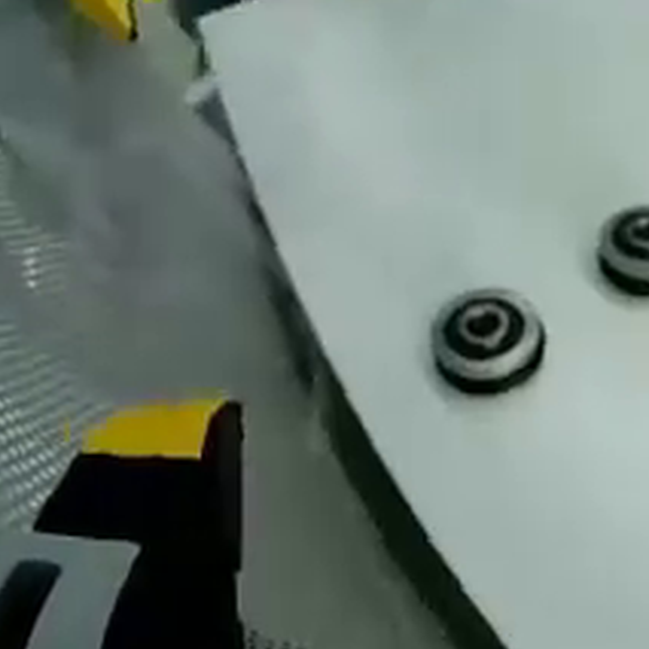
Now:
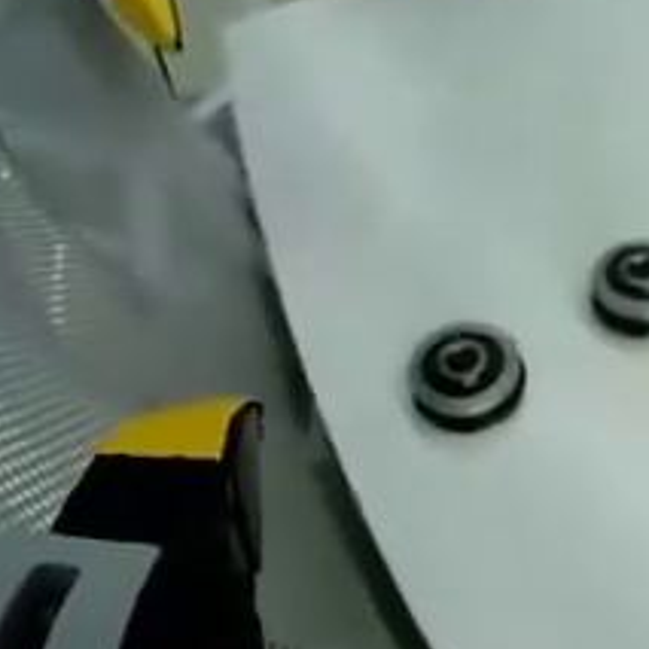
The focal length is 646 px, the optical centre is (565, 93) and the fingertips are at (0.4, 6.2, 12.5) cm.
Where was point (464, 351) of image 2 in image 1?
[485, 316]
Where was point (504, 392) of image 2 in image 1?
[526, 354]
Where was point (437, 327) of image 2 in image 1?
[456, 293]
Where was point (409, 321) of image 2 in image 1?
[426, 289]
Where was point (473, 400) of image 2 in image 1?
[496, 363]
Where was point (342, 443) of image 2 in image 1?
[365, 410]
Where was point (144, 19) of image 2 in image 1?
[104, 13]
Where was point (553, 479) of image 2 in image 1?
[576, 441]
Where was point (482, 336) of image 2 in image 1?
[502, 301]
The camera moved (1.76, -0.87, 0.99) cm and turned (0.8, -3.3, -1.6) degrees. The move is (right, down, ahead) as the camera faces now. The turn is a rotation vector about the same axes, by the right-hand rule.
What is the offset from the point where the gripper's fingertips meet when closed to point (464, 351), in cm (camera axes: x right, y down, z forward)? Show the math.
Match in image 1: (485, 316)
Lens distortion: large, but it has little effect on this depth
Without the rotation = (485, 316) rotated by (-0.8, 3.3, 1.6) degrees = (516, 323)
Parallax in x = 516 - 464 = 52 px
Pixels from centre = 516 - 565 = -49 px
Depth = (focal length * move right - pixels from centre * move ahead) / parallax = (646 * 1.76 - (-49) * 0.99) / 52 = (1136.96 - (-48.51)) / 52 = 1185.47 / 52 = 22.8 cm
Right of the camera ~ -3.8 cm
Down from the camera ~ 9.8 cm
Offset = (right, down, depth) - fingertips = (-3.8, 9.8, 22.8) - (0.4, 6.2, 12.5) = (-4.2, 3.6, 10.3) cm
Would closing now pinch that exact spot? no
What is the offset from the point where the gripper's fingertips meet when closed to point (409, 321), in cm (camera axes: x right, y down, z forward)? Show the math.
Match in image 1: (426, 289)
Lens distortion: too large to triangulate
Depth ~ 26.1 cm
Right of the camera ~ -6.7 cm
Down from the camera ~ 9.8 cm
Offset = (right, down, depth) - fingertips = (-6.7, 9.8, 26.1) - (0.4, 6.2, 12.5) = (-7.1, 3.6, 13.6) cm
Would closing now pinch that exact spot? no
